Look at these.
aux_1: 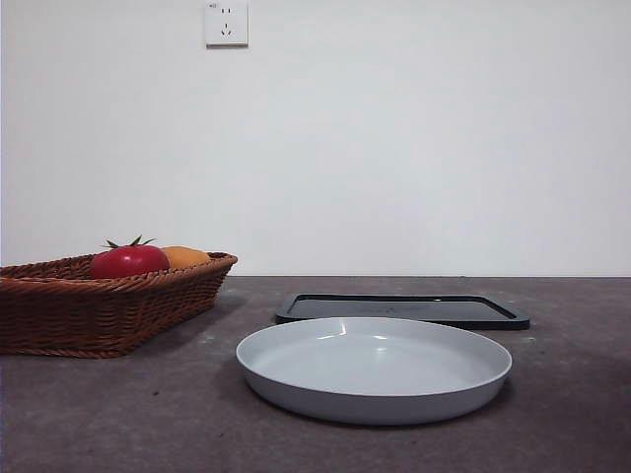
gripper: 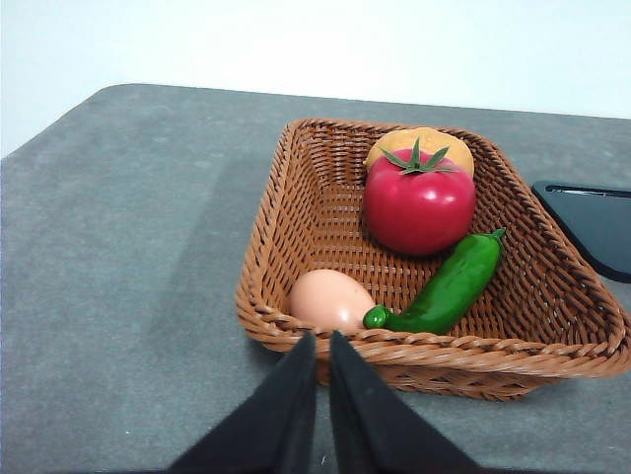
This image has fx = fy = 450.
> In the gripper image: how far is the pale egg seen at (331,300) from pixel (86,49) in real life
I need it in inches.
24.8
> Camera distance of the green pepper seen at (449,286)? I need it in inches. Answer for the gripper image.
10.9
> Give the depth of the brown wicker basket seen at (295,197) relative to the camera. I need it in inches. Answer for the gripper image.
13.3
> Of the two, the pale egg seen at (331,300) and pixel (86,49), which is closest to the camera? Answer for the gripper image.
pale egg seen at (331,300)
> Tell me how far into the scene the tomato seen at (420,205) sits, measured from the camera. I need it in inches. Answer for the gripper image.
11.9
